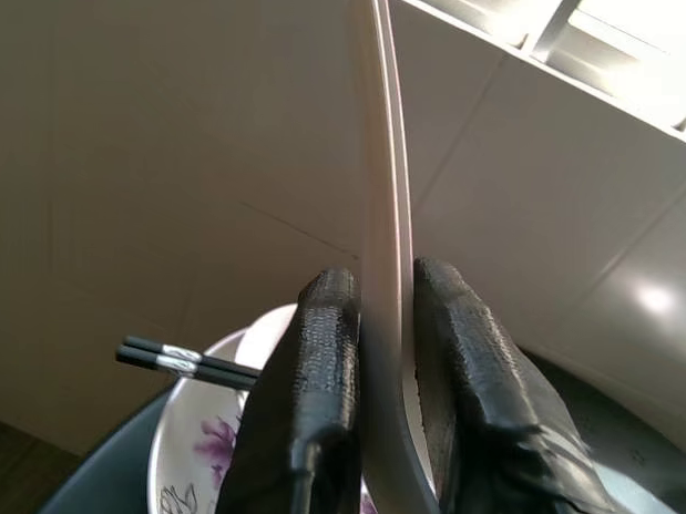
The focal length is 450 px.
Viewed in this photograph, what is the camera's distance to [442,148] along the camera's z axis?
41.3 centimetres

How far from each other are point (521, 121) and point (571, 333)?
0.808 ft

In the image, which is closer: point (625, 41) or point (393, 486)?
point (393, 486)

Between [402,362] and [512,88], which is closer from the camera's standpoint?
[402,362]

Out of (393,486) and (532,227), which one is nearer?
(393,486)

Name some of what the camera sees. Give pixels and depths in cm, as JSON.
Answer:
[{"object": "white spoon", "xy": [380, 212], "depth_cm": 8.8}]

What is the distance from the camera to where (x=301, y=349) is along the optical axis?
6.5cm

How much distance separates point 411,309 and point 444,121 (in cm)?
35.0

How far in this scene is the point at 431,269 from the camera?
8.6cm

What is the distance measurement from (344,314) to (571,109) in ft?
1.252

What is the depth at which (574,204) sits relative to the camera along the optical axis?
41.9 cm

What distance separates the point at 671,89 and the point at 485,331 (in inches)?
19.46

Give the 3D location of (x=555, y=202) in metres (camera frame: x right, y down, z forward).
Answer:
(0.200, -0.052, 0.421)

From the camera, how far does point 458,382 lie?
6.1cm

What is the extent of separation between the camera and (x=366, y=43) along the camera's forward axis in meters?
0.105

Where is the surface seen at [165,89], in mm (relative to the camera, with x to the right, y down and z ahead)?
(-172, -163, 432)

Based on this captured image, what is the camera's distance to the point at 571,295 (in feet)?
1.539

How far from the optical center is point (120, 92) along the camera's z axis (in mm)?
444
